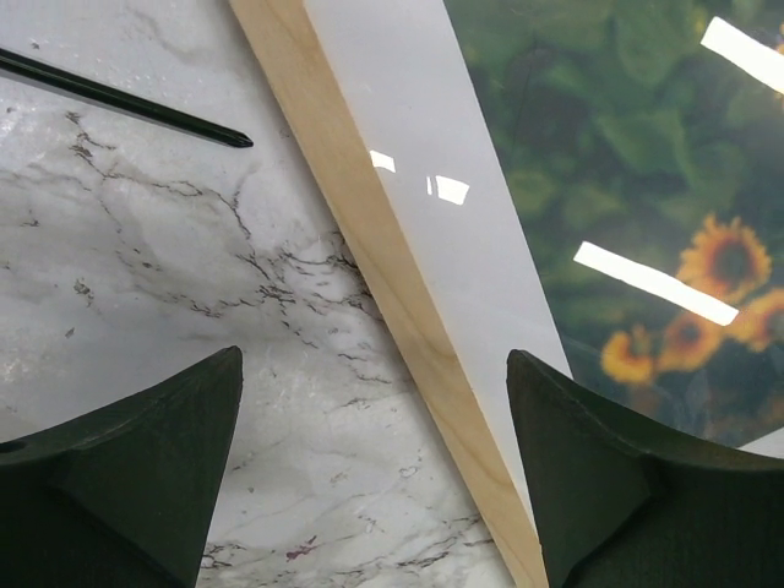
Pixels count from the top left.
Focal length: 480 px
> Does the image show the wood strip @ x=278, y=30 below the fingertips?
No.
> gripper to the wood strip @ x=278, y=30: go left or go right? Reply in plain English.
The lateral correction needed for the wood strip @ x=278, y=30 is to the left.
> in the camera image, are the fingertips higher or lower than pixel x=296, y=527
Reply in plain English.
The fingertips are higher in the camera image.
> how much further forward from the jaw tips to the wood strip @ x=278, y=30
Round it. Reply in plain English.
In the gripper's forward direction, the gap from the tips to the wood strip @ x=278, y=30 measures 4 inches.
